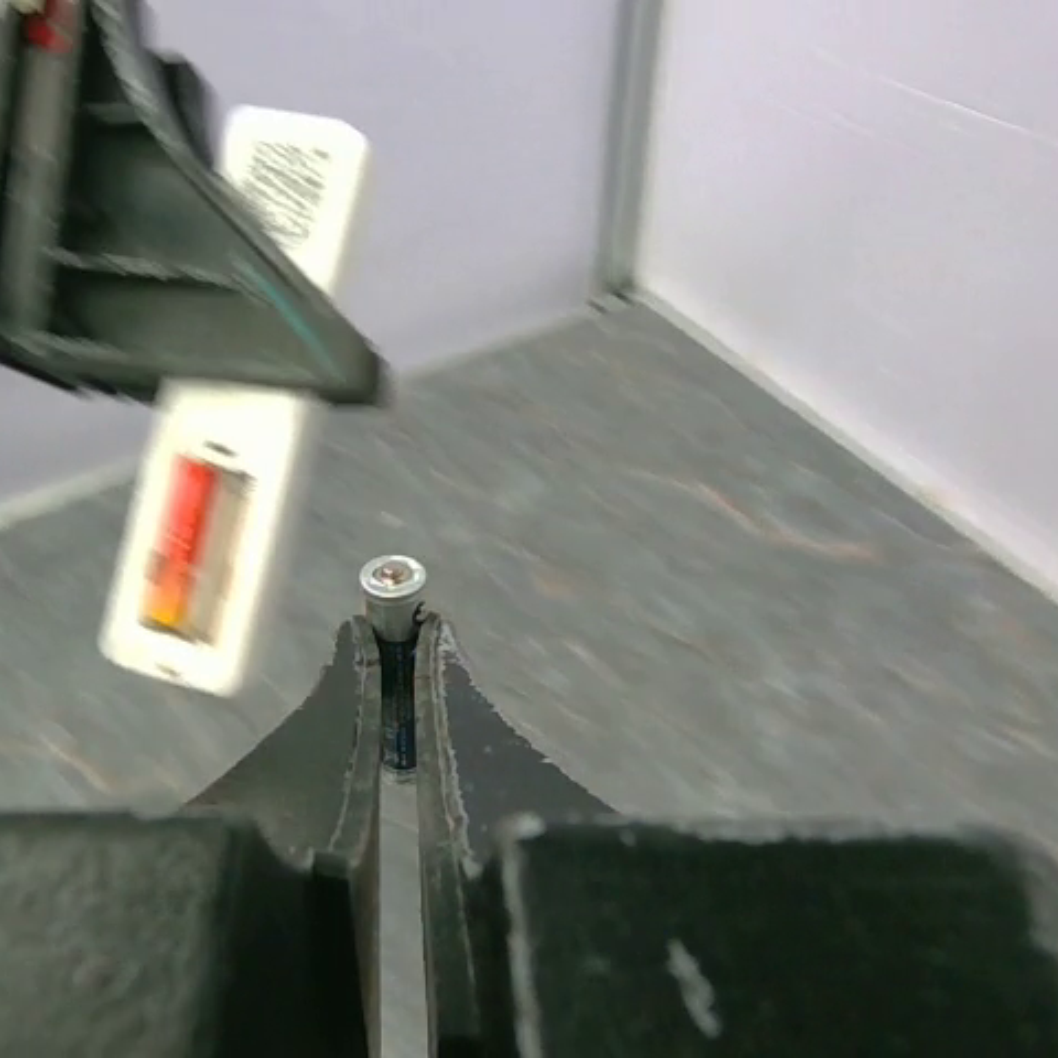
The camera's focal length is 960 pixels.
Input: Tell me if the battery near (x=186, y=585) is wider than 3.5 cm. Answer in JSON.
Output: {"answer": false}
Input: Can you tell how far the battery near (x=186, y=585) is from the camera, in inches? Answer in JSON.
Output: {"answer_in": 9.5}
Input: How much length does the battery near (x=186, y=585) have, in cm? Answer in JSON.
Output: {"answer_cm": 4.5}
